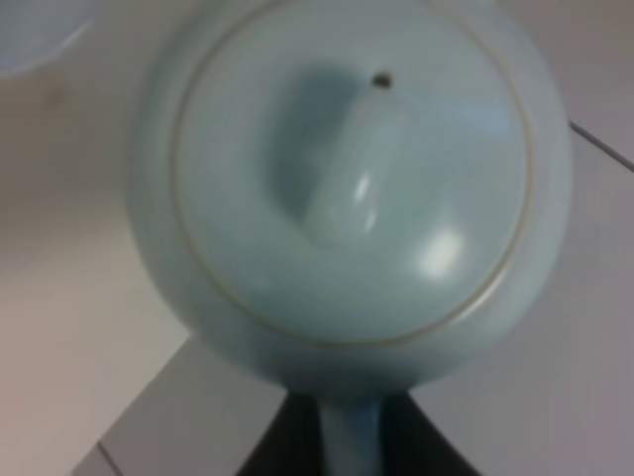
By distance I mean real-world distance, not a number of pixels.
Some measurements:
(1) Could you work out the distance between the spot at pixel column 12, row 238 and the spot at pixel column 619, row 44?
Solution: 32 cm.
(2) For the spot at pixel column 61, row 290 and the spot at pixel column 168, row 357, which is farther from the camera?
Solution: The spot at pixel column 168, row 357.
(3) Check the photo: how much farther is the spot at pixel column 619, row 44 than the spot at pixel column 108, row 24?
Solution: 17 cm.
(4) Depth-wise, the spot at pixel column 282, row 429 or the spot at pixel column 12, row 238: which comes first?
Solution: The spot at pixel column 282, row 429.
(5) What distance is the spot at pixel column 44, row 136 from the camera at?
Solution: 18 cm.
